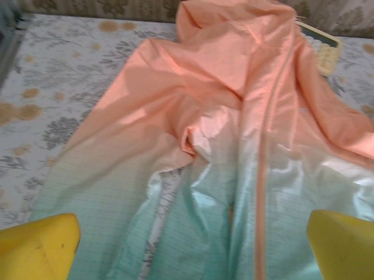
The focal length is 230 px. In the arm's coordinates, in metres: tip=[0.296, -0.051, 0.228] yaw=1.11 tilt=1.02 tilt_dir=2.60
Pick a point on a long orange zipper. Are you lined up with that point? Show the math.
Long orange zipper: at (262, 175)
Spot straight below the gripper: (170, 262)
Gap right in the image ≈ 0.126 m
Gap up in the image ≈ 0.107 m
Image right, in the arm's axes = (cos(yaw), sin(yaw)) = (cos(1.11), sin(1.11)) = (0.445, 0.896)
Image up, in the arm's axes = (-sin(yaw), cos(yaw)) = (-0.896, 0.445)
Move = gap right * image right + gap up * image up = 0.126 * (0.445, 0.896) + 0.107 * (-0.896, 0.445) = (-0.040, 0.161) m
Goal = tip + move = (0.296, -0.051) + (-0.040, 0.161) = (0.256, 0.110) m
Length of the move = sqrt((-0.040)^2 + 0.161^2) = 0.166 m
Lined up (within 0.02 m)? 0.166 >= 0.02, so no
